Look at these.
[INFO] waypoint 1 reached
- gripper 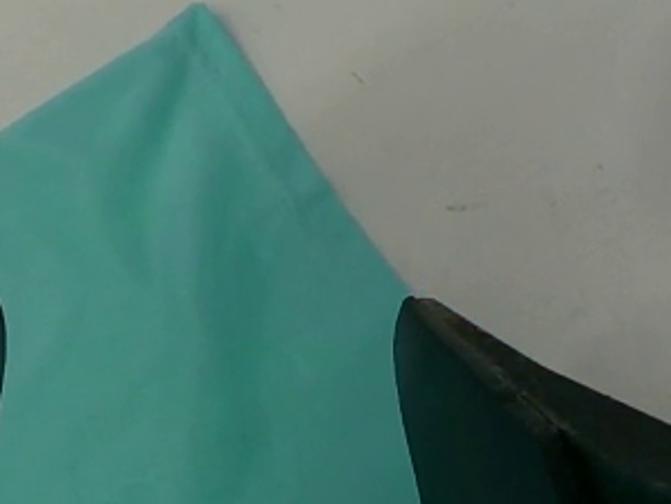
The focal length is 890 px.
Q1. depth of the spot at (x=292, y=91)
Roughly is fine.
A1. 13 inches

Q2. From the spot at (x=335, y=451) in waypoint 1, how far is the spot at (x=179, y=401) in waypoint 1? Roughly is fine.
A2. 2 inches

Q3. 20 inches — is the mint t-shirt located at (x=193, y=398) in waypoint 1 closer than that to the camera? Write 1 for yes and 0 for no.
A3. 1

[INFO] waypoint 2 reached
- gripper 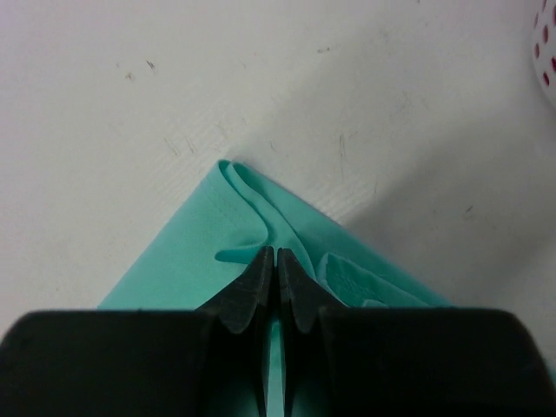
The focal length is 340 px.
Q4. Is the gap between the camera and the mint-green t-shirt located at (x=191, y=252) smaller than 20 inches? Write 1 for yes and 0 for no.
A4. 1

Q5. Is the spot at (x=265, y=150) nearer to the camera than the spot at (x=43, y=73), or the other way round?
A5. the spot at (x=265, y=150)

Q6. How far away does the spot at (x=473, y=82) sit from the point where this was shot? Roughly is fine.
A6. 6 inches

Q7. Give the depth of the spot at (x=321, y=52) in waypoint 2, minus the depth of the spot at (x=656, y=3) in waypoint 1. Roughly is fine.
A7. -6 inches

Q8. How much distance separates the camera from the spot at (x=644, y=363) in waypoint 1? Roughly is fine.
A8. 11 inches

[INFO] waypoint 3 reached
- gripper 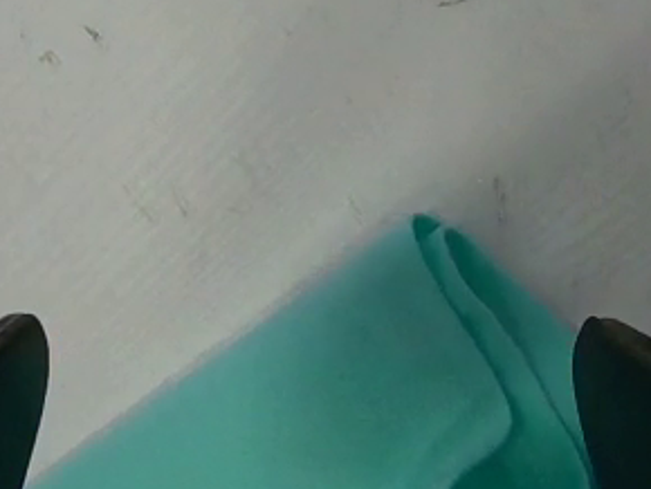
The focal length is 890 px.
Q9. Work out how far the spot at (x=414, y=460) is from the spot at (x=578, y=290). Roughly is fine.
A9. 2 inches

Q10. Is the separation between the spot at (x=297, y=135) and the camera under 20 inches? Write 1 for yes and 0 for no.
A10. 1

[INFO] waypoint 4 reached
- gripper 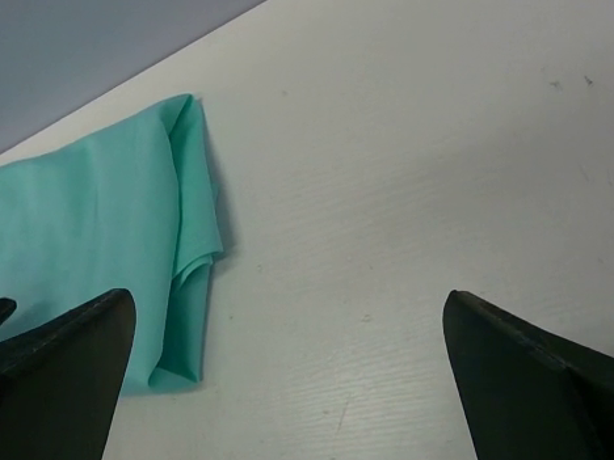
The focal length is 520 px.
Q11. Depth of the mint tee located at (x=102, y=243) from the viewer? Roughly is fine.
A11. 16 inches

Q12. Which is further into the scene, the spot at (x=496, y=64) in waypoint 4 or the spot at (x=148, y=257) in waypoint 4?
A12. the spot at (x=148, y=257) in waypoint 4

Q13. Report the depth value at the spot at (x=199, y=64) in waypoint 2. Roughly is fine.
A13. 7 inches

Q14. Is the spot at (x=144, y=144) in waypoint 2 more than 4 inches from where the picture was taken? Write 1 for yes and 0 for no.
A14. 1

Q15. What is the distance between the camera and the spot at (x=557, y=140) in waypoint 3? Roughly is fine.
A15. 8 inches

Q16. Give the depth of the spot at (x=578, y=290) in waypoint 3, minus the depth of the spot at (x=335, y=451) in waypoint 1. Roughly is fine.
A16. -3 inches

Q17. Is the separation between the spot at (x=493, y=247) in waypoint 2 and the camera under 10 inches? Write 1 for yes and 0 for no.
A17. 1

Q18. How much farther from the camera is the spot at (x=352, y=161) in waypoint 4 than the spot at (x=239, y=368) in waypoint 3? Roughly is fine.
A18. 4 inches

